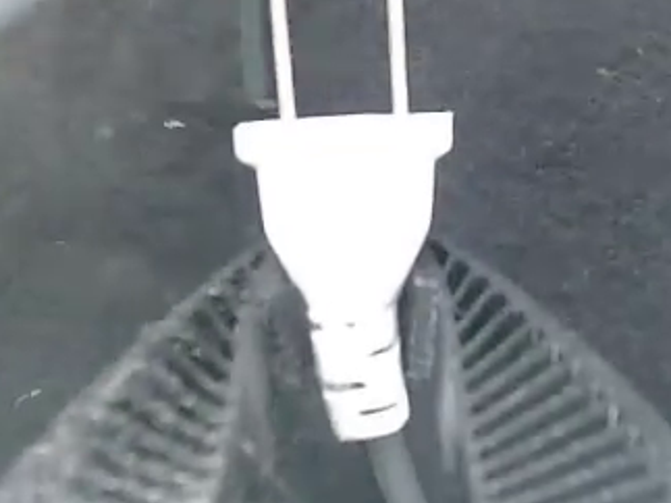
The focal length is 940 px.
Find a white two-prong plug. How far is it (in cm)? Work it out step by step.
Pixel: (341, 202)
Edges: (266, 234), (435, 175)
Size in the image = √((435 − 266)² + (234 − 175)²) = 179 px
True size ≈ 2.3 cm
Depth = focal length × true size ÷ size in the image = 940 × 2.3 ÷ 179 = 12.1 cm
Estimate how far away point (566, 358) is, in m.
0.103
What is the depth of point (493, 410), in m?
0.098
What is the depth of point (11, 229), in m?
0.184
